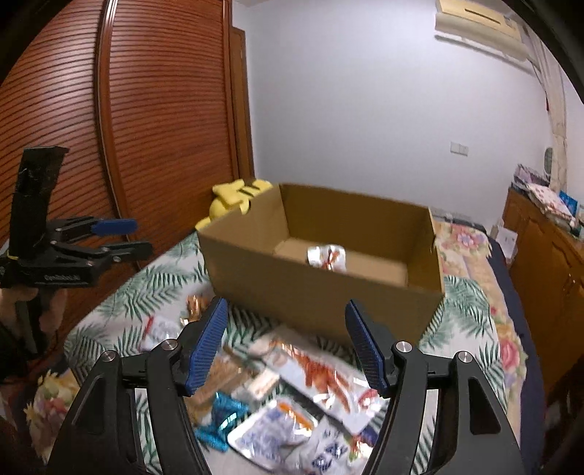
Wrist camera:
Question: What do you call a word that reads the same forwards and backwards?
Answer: It's called a palindrome.

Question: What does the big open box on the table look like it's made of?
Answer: It looks like it's made of cardboard.

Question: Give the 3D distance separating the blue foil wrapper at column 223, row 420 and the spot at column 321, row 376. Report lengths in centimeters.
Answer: My estimate is 11.8 cm.

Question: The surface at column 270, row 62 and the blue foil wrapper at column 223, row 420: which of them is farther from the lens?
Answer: The surface at column 270, row 62, it's more distant.

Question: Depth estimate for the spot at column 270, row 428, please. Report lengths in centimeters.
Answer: 16.6 cm, roughly.

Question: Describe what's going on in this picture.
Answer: A gripper is held over a patterned tabletop with an open brown box and a scattering of small wrapped packets, while another black device is held up at the left.

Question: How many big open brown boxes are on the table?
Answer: Just one.

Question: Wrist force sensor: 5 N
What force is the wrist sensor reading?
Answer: The wrist sensor reads 5 N.

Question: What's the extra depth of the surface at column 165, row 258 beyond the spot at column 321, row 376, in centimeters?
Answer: Close to 24.6 cm.

